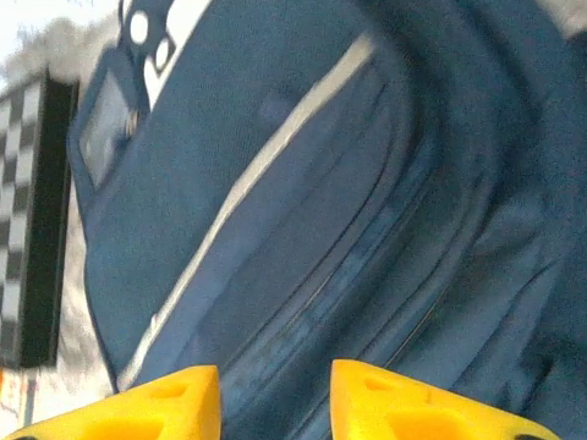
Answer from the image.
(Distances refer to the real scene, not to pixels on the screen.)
Checking: how far is the spot at (221,345) from the spot at (18,163)?
Answer: approx. 49cm
How far do you reckon the spot at (542,86) is from the spot at (5,49)?
Answer: approx. 69cm
distance from camera to the spot at (542,86)?
Answer: approx. 18cm
Report the depth value at the spot at (18,163).
Answer: approx. 57cm
What's the distance to the spot at (221,345) from the camera position?
Answer: approx. 21cm
What is the distance between the camera and the spot at (453,204)?
Answer: approx. 17cm
Length of the straight line joining the spot at (28,64) and the spot at (453,204)?
Answer: approx. 70cm
What's the distance from my viewpoint to the spot at (28,64)?
Answer: approx. 67cm
